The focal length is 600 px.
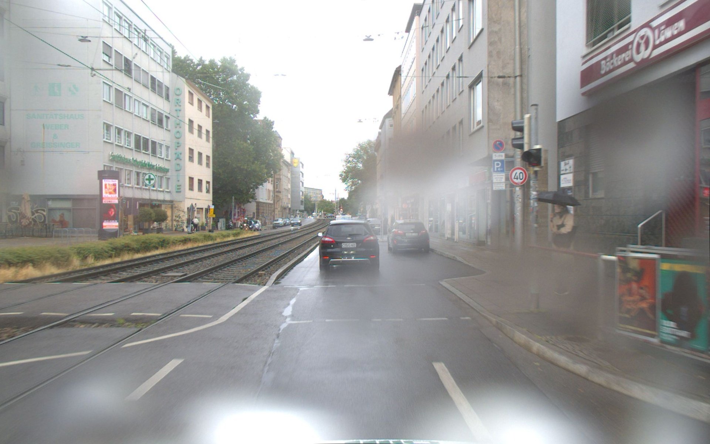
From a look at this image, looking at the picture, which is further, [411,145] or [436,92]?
[411,145]

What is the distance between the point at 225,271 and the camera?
1906 centimetres

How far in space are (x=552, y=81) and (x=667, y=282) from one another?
1528cm

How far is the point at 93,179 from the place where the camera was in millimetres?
48423

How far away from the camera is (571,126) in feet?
53.8

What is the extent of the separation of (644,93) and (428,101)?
35.2 m

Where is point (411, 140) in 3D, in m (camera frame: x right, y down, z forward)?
(4.78, -7.11, 56.90)

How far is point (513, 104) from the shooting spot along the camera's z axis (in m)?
20.6

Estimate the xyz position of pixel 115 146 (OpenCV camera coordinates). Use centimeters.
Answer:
(-2099, -590, 5116)

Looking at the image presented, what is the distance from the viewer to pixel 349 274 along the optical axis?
16.3 meters

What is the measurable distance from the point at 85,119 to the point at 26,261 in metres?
36.1

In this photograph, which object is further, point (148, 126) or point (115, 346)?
point (148, 126)

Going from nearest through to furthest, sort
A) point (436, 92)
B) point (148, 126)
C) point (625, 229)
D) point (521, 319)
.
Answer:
point (521, 319)
point (625, 229)
point (436, 92)
point (148, 126)

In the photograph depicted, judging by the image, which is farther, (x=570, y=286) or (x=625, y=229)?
(x=625, y=229)

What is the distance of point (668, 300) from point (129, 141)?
55572mm

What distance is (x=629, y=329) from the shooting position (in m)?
6.38

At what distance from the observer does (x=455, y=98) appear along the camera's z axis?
35279mm

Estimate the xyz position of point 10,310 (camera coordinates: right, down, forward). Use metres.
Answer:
(-5.52, 1.39, 9.40)

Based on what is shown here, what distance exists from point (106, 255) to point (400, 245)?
12313 mm

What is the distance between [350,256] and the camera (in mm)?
16680

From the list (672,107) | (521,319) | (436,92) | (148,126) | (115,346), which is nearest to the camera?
(115,346)

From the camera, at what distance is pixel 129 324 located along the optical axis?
8.32 m

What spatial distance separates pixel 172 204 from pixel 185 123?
29.5 feet
